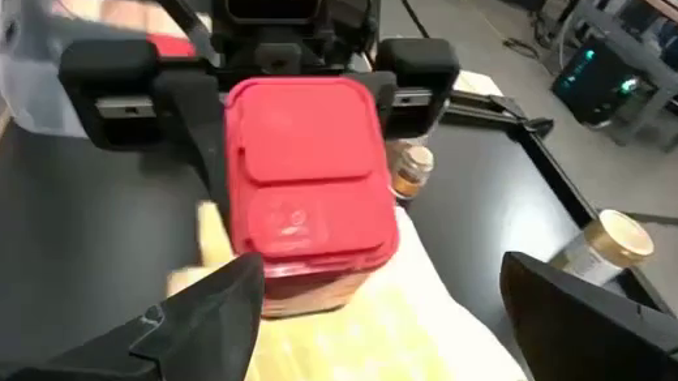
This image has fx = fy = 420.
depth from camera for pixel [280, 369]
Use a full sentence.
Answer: The camera's distance to pixel [280, 369] comes out to 30.7 centimetres.
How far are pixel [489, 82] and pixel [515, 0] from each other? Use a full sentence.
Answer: Pixel [489, 82] and pixel [515, 0] are 407.7 centimetres apart.
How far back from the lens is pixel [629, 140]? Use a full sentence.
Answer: Pixel [629, 140] is at a depth of 305.9 centimetres.
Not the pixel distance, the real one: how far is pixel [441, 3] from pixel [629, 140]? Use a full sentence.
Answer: Taking depth into account, pixel [441, 3] and pixel [629, 140] are 194.8 centimetres apart.
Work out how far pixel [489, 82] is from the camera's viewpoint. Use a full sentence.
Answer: In camera coordinates, pixel [489, 82] has a depth of 87.2 centimetres.
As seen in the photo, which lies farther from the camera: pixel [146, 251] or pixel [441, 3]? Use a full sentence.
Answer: Between pixel [146, 251] and pixel [441, 3], the more distant from the lens is pixel [441, 3].
